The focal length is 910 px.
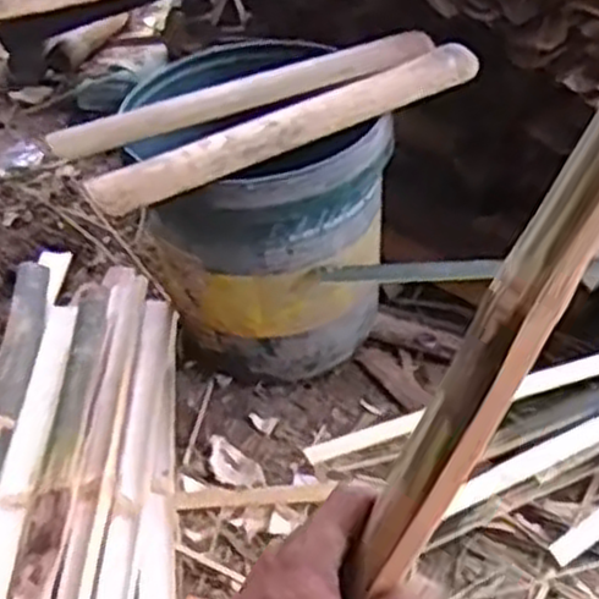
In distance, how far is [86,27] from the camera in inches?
71.50

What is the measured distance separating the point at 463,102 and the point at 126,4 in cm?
76.7

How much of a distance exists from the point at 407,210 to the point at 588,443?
1.786ft

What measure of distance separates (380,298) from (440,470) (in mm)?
809

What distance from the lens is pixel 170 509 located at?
0.963m

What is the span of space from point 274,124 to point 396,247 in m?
0.528

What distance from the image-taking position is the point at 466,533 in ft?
3.188

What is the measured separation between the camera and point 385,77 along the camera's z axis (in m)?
1.006

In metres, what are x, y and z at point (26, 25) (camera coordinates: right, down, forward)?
(-0.537, -0.539, 1.748)

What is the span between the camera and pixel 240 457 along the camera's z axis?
1.052m

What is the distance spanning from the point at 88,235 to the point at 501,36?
26.69 inches

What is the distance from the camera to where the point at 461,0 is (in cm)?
127.8

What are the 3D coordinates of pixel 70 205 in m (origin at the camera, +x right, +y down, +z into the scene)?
(-0.367, -0.150, 1.439)

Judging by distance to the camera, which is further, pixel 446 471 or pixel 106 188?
pixel 106 188

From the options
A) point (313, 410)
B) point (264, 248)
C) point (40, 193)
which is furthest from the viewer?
point (40, 193)

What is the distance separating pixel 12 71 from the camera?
1765 mm

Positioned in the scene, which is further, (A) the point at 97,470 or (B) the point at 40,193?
(B) the point at 40,193

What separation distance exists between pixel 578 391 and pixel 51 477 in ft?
1.950

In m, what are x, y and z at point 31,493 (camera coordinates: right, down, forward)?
(-0.269, 0.194, 0.912)

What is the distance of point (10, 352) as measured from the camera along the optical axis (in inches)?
42.99

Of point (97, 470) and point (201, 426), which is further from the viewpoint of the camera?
point (201, 426)

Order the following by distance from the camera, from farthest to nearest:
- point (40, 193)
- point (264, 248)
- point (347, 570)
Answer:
point (40, 193) → point (264, 248) → point (347, 570)

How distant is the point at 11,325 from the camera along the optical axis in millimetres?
1114
